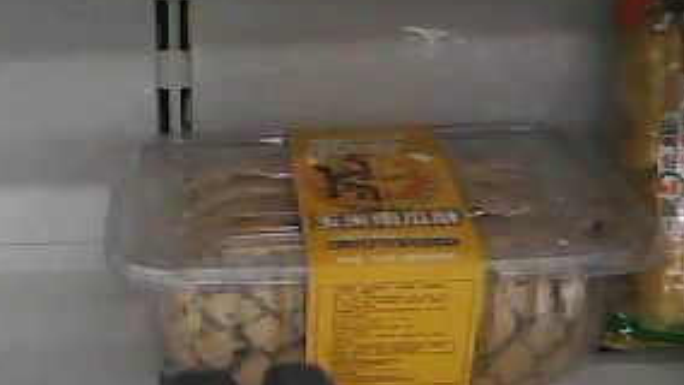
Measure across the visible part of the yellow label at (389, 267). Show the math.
Actual size ≈ 7.2 cm
Opposite edges: (309, 275), (482, 260)
Size in pixels = √((482 - 309)² + (275 - 260)²) = 174 px
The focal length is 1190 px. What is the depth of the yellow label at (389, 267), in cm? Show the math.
Depth = focal length · actual size / size in pixels = 1190 · 7.2 / 174 = 49.2 cm
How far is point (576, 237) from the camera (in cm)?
51.8
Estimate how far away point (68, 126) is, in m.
0.650
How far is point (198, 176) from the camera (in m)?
0.585
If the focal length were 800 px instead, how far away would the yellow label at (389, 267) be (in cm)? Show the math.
Depth = focal length · actual size / size in pixels = 800 · 7.2 / 174 = 33.1 cm
